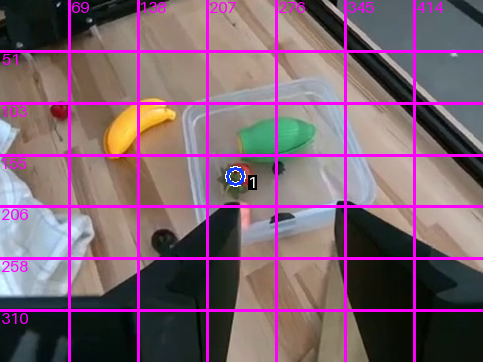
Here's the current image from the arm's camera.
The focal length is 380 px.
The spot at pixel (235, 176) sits 0.299m from the gripper's fingertips.
